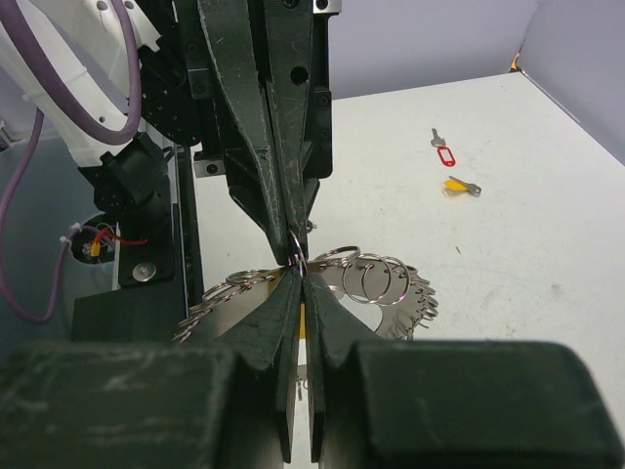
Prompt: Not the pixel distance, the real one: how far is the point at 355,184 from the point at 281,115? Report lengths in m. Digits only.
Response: 0.45

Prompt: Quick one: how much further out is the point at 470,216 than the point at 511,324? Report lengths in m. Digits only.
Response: 0.11

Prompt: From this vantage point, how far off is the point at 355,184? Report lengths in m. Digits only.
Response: 0.61

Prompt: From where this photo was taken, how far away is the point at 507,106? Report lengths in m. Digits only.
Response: 0.74

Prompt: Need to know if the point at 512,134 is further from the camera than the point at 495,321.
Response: Yes

